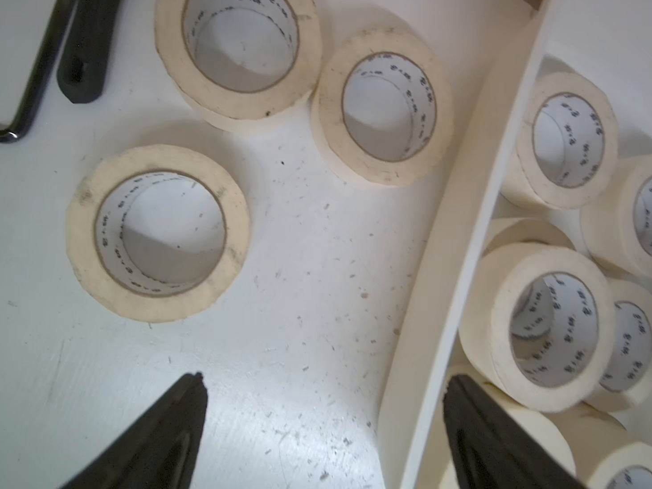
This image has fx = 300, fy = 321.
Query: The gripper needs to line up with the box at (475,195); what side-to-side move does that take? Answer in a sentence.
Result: The lateral offset of the box at (475,195) from the gripper fingertips is 10.0 cm right.
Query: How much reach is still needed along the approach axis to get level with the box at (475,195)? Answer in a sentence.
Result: Measured along the approach axis, the fingertips are short of the box at (475,195) by 12.3 cm.
